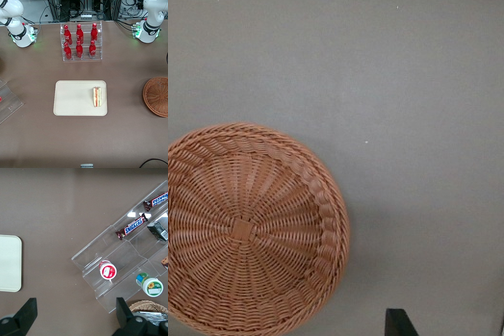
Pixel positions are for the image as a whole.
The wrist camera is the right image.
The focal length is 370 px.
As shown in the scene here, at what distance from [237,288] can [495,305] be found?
0.379 m

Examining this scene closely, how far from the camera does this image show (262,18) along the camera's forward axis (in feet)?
1.682

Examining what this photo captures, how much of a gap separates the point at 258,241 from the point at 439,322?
29.3 centimetres

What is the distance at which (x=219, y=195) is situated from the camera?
51.2 centimetres

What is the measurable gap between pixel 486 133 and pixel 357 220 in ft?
0.700

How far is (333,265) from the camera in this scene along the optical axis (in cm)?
48.8

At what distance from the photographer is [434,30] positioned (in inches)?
20.55

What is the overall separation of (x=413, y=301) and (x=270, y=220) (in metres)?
0.242

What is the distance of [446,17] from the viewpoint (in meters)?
0.522

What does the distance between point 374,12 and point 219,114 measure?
0.821ft

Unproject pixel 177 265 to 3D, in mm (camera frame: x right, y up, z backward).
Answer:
(-230, -141, -515)

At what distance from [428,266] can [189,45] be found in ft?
1.508

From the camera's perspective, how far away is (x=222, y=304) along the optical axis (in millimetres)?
516

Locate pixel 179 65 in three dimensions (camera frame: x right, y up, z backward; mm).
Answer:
(-218, 142, -512)

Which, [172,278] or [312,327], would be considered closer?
[172,278]

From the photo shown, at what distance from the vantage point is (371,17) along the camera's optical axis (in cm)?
51.8

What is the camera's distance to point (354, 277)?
54.1 centimetres

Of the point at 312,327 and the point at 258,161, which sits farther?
the point at 312,327

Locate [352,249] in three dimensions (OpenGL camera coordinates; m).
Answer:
(0.023, -0.118, -0.538)

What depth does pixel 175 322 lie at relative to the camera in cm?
53.7
